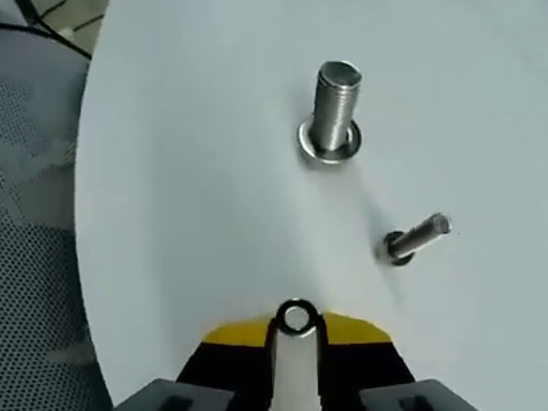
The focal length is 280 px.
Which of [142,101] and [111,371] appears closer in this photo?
[111,371]

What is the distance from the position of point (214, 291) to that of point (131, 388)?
0.09 m

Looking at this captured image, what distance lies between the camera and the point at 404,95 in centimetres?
18.6

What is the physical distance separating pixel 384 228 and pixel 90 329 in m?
0.20

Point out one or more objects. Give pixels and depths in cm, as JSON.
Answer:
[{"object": "small washer", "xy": [296, 317], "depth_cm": 12.7}, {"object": "thinner bolt", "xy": [415, 239], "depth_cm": 11.2}, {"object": "thick stud", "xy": [334, 109], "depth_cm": 12.3}]

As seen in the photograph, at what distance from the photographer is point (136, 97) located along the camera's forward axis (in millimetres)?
202

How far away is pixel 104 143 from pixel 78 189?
0.134ft

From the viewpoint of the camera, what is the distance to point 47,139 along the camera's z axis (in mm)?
196

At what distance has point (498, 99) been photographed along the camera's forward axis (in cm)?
18.3

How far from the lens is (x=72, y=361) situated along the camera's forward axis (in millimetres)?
137

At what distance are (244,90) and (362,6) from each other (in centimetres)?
16.7

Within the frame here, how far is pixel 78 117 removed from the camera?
218mm

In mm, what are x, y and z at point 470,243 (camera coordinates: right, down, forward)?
(123, 26, 148)

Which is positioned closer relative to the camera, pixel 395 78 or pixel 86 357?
pixel 86 357

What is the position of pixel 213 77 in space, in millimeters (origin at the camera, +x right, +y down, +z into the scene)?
(-48, -98, 202)

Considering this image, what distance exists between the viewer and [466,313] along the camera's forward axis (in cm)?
13.5

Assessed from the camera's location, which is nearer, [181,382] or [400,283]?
[181,382]

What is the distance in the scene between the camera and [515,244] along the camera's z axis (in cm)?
14.4
